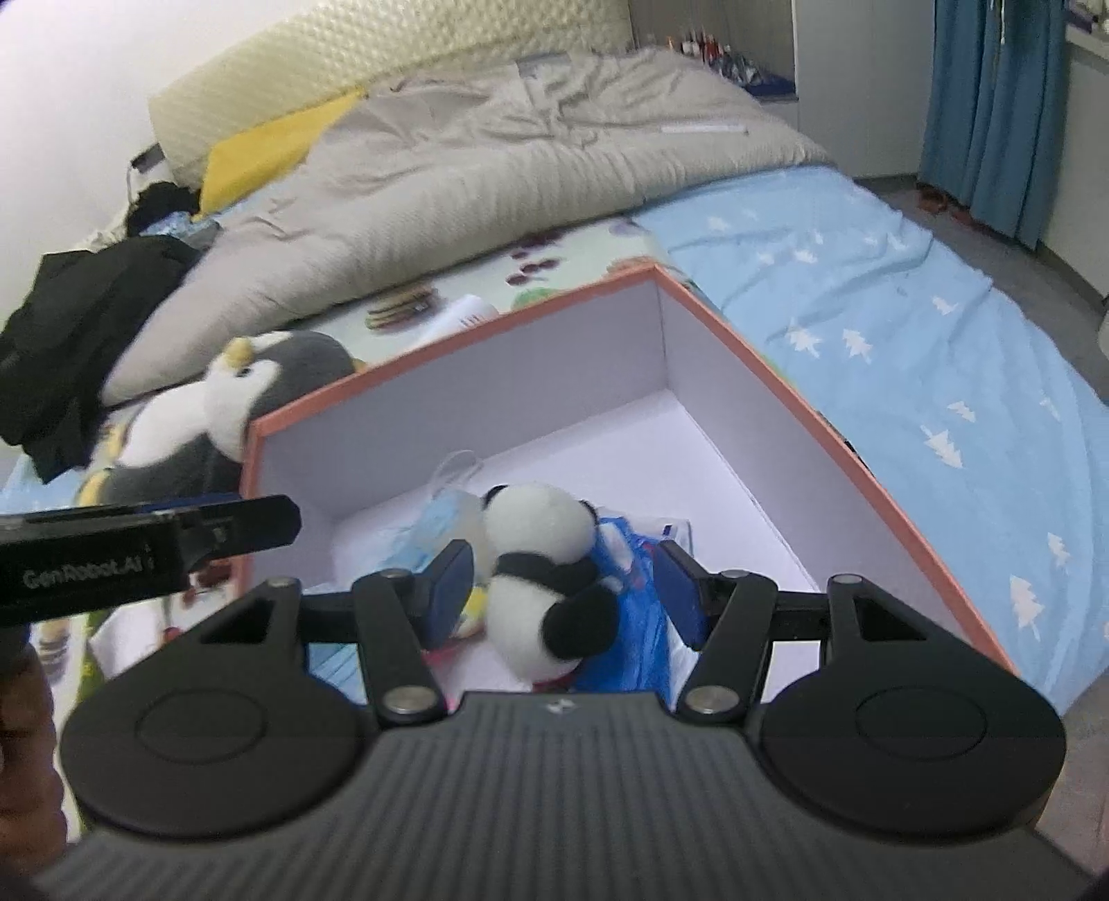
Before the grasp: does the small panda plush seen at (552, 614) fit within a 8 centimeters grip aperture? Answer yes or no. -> Yes
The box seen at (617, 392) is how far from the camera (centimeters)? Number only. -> 40.8
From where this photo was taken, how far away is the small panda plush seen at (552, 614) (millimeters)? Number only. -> 221
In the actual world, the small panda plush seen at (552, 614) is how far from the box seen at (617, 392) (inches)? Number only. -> 8.8
